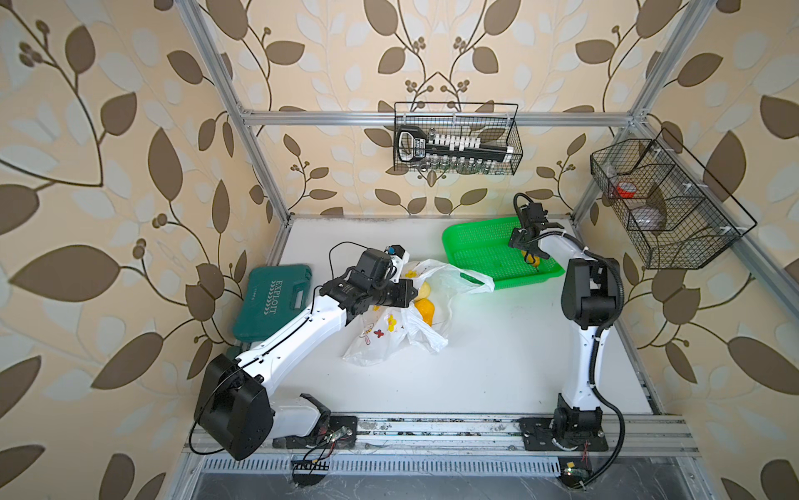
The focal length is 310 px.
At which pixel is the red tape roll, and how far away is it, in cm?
(626, 190), 82.8 cm
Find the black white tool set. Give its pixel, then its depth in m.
(415, 143), 0.855 m
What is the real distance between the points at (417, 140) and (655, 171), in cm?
64.9
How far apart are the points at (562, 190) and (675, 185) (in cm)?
42.7
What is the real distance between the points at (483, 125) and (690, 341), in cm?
79.4
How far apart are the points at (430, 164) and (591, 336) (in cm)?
60.0
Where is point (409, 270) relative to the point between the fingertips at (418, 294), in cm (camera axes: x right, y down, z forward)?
-2.2, -5.8, 7.5
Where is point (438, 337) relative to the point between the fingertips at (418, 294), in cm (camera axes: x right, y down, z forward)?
4.6, 8.5, -9.0
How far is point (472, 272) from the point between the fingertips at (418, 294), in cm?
16.7
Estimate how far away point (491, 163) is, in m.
0.881
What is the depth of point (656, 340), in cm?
87.6
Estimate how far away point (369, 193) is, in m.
1.189
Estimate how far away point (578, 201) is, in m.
1.211
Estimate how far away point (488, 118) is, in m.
0.921
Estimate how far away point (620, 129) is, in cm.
96.5
